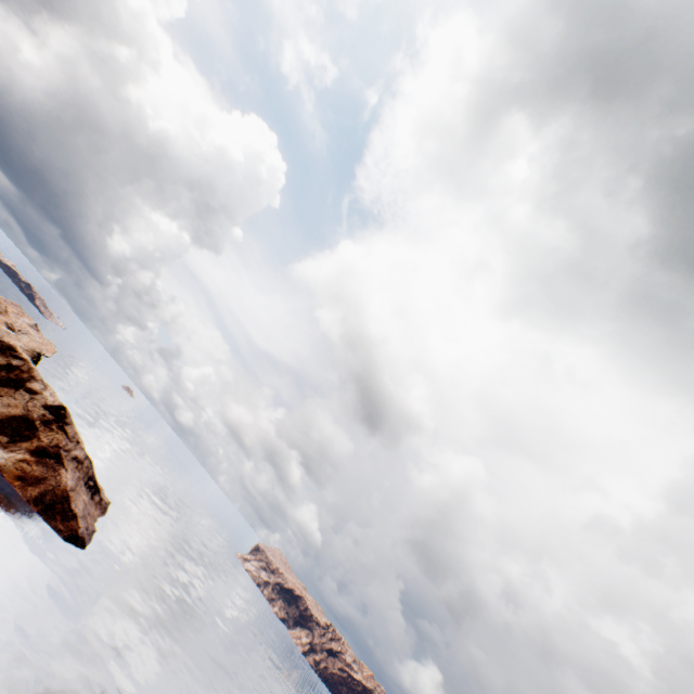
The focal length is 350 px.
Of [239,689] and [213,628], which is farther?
[213,628]

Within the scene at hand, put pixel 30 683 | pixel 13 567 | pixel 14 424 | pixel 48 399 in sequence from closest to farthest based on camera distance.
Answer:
pixel 30 683, pixel 13 567, pixel 14 424, pixel 48 399

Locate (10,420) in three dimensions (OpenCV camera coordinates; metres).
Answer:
(-49.88, 10.84, 51.41)

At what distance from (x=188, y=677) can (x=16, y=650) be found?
1284 inches

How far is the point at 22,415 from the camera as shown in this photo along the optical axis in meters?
52.3

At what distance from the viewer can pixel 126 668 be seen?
139ft

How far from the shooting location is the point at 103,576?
173 feet

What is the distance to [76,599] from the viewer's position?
4338cm

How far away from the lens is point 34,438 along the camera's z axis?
5234 cm

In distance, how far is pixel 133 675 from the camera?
42.8m

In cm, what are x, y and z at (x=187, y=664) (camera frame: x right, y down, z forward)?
(-2573, 5102, 5581)

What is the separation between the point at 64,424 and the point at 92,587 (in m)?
24.6

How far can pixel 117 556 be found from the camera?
61.0 m

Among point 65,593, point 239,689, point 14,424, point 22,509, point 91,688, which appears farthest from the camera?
point 239,689

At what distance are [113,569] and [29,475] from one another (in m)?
20.4

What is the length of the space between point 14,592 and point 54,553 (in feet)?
38.1

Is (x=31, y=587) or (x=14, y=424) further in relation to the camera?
(x=14, y=424)

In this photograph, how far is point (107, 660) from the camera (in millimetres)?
40562

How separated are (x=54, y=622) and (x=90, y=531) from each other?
21940 millimetres

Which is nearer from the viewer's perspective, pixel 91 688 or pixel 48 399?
pixel 91 688

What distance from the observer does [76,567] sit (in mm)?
48094

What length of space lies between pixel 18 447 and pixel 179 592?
46.1 meters

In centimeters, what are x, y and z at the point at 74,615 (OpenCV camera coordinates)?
(-3220, 3169, 4097)
